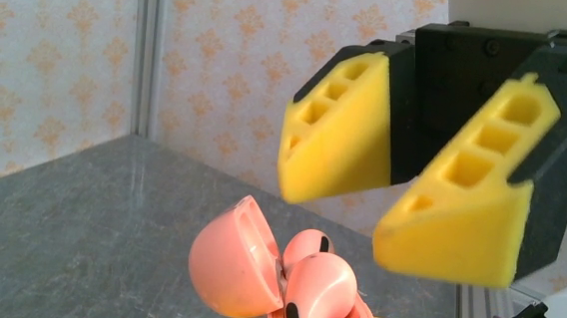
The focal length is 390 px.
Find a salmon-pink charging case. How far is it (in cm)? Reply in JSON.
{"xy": [234, 258], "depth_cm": 6.8}
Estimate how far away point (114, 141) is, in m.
0.77
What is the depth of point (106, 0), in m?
0.66
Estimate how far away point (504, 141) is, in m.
0.10
